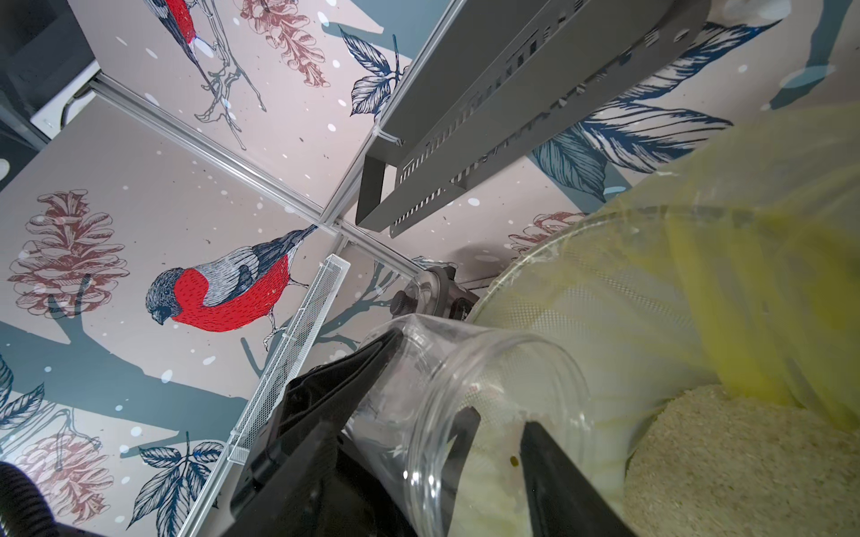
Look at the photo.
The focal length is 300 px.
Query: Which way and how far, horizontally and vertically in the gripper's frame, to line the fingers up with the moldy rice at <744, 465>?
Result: 10.7 in right; 6.8 in down
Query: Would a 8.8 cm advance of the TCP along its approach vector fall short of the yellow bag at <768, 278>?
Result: no
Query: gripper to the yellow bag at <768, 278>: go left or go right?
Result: right
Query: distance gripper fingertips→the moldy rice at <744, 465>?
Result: roughly 13.2 in
